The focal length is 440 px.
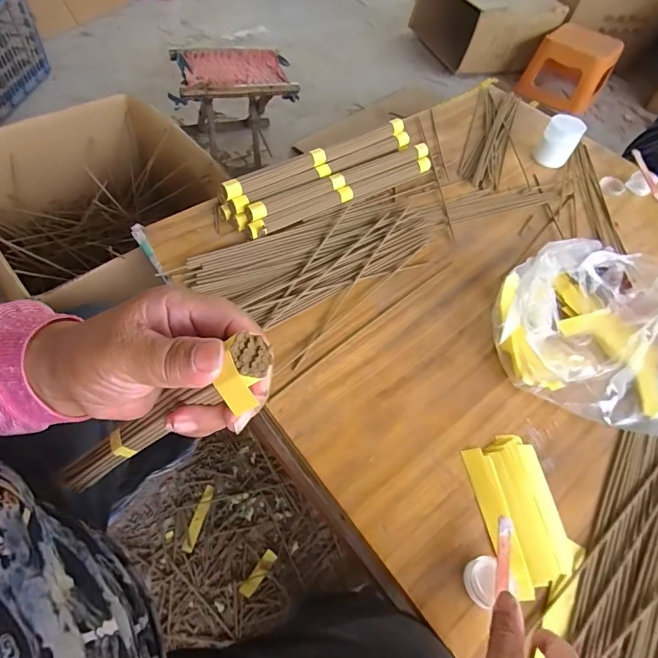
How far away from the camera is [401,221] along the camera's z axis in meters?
0.61

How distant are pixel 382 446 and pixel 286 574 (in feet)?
1.42

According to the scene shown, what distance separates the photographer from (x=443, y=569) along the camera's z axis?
0.41 m

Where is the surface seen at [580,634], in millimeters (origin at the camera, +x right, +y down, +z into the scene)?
(201, 245, 391)

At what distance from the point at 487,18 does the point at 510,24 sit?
0.11m

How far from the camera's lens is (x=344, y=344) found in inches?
20.20

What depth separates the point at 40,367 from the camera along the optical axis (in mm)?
217

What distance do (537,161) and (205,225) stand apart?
555 mm

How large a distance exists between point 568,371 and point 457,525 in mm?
195

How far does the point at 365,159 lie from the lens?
0.65 meters

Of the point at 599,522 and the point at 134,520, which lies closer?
the point at 599,522

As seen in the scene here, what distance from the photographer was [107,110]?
776 millimetres

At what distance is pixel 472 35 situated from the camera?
1571 millimetres

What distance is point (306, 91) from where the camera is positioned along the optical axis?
5.204ft

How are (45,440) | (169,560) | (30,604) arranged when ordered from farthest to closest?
1. (169,560)
2. (45,440)
3. (30,604)

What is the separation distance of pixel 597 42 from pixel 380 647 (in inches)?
80.04

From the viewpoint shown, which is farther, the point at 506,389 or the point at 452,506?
the point at 506,389

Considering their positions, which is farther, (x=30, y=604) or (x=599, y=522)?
(x=599, y=522)

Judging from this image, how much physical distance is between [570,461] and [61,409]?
46.6 centimetres

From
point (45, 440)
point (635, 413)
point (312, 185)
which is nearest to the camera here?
point (45, 440)

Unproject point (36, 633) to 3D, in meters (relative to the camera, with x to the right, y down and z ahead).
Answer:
(-0.146, 0.151, 0.219)

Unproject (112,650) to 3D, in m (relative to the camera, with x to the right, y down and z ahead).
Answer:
(-0.125, 0.182, 0.256)

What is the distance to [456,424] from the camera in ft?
1.57
